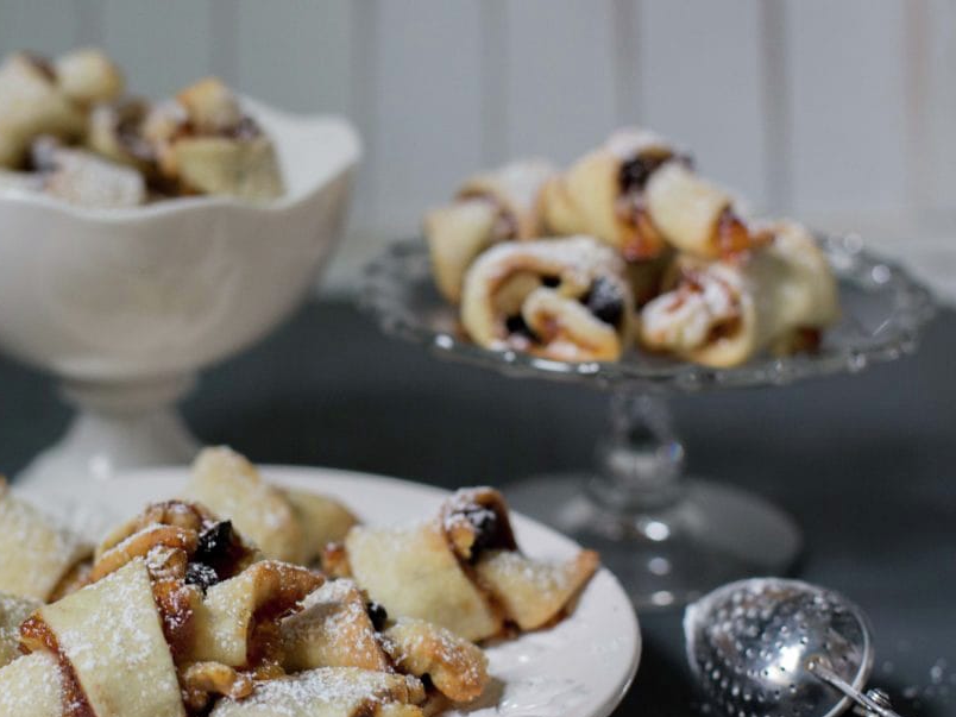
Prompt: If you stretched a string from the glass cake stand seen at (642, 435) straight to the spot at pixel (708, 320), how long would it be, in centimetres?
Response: 8.0

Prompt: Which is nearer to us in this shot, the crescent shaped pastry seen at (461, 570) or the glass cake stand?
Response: crescent shaped pastry

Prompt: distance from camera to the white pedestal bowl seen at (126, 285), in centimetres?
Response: 77.8

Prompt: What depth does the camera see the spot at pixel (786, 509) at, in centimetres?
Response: 82.4

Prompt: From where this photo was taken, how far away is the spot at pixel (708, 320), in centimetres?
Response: 74.3

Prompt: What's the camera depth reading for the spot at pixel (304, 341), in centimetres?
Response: 103.2

